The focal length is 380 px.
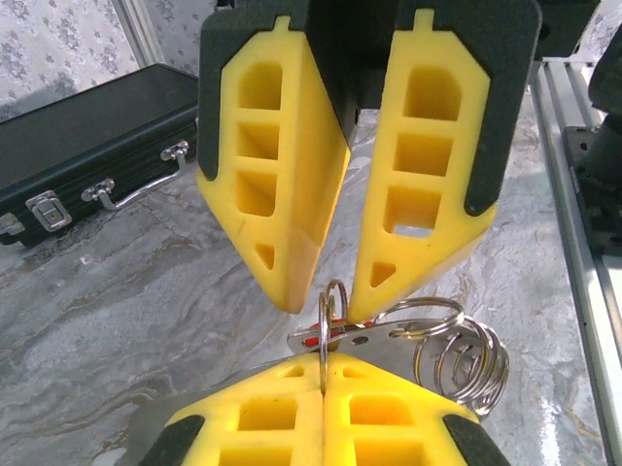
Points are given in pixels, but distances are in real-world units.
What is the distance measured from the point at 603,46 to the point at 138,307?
70.5cm

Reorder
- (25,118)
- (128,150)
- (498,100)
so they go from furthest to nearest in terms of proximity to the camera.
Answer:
(25,118) > (128,150) > (498,100)

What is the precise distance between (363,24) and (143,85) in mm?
503

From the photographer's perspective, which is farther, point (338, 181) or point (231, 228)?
point (338, 181)

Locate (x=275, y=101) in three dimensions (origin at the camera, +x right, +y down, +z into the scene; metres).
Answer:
(-0.010, -0.033, 0.094)

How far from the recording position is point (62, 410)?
0.886 feet

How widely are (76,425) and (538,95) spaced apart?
0.632m

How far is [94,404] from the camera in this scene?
271 mm

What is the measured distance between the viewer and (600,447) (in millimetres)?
220

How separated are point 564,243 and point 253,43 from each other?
0.344m

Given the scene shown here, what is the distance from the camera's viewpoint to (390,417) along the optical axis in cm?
7.2

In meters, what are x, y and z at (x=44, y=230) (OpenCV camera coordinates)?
(-0.282, -0.003, 0.391)

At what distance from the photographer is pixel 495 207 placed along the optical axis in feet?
0.241

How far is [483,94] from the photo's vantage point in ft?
0.234

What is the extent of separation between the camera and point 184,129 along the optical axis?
448 mm

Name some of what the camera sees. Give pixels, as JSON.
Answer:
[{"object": "thin metal keyring", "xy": [323, 325]}]

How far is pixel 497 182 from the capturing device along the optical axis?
7.2cm

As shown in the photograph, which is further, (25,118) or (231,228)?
(25,118)
